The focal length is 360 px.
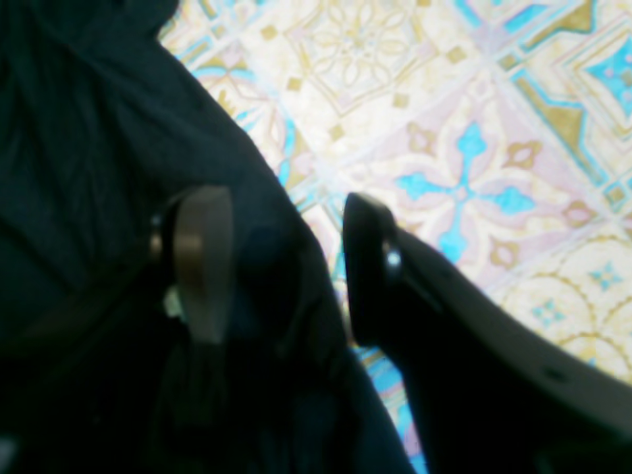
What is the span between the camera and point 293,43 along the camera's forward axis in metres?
0.179

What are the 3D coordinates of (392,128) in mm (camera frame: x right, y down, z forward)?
(34, -50, 171)

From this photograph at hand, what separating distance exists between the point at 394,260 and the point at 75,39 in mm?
212

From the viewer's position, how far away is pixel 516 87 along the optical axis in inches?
6.75

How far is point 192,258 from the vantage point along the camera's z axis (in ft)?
0.263

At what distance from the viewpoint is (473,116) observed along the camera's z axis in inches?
6.72

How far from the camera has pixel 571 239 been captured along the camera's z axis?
0.163 meters

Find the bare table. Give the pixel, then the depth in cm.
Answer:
(517, 132), 16.9 cm

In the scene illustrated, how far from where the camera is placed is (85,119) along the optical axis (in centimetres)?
18.0

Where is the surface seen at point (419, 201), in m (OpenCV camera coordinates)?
(0.045, -0.016, 0.167)

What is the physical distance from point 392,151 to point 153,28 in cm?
14.1

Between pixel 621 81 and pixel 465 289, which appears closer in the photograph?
pixel 465 289

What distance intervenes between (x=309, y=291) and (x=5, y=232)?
168 millimetres

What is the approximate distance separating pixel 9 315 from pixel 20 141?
0.095m

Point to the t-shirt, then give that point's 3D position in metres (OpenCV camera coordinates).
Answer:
(3, 184), at (-0.171, -0.029, 0.180)

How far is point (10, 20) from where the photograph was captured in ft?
0.617

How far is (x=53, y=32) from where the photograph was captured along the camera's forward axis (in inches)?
7.26

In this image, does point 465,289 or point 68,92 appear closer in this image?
point 465,289
